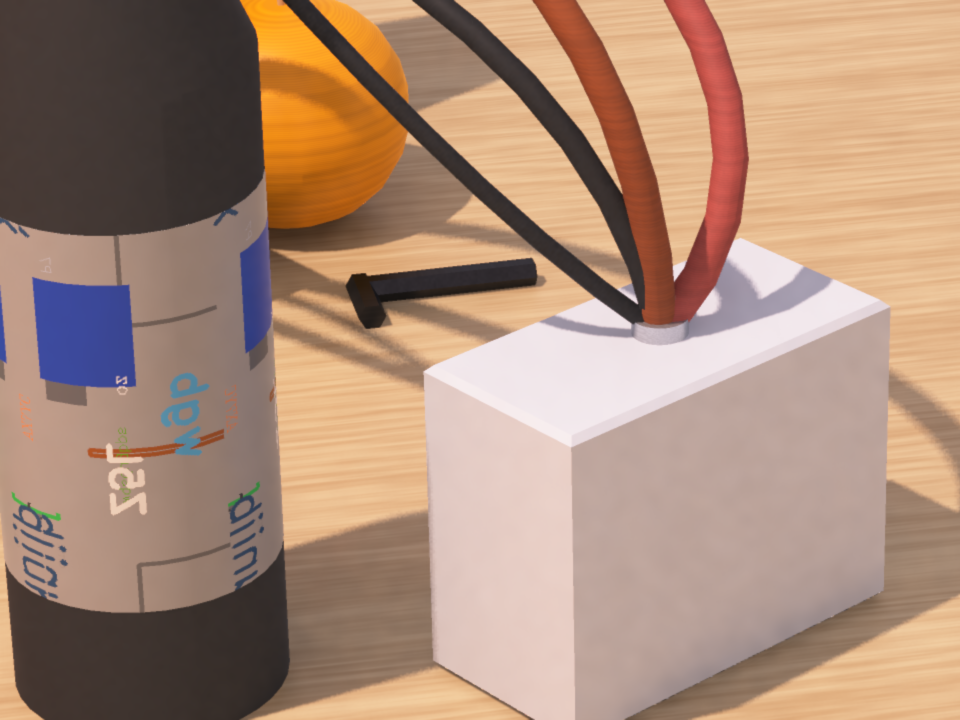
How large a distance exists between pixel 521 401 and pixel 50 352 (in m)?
0.123

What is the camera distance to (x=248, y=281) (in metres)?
1.079

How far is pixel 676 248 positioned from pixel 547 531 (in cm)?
31.0

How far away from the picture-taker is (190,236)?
3.471 ft

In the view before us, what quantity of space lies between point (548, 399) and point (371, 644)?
0.365ft

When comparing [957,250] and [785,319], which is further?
[957,250]

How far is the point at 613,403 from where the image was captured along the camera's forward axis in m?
1.086

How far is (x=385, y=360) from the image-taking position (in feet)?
4.319

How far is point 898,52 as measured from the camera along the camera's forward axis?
152.8 centimetres

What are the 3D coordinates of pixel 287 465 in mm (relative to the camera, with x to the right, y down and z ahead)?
(-58, 32, 1256)

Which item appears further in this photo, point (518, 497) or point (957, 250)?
point (957, 250)

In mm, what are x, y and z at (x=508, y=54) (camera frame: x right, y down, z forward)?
(7, -80, 1089)

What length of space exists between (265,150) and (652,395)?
11.97 inches

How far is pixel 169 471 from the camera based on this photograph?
1084 mm

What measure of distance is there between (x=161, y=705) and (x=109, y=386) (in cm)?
9.7

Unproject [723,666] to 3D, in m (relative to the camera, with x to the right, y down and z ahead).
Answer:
(0.067, 0.084, 1.141)

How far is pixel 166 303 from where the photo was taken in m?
1.063

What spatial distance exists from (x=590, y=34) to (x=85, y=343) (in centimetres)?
15.3

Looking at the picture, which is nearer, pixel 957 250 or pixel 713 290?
pixel 713 290

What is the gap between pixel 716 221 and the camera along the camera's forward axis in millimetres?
1111

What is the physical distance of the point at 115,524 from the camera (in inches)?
42.89
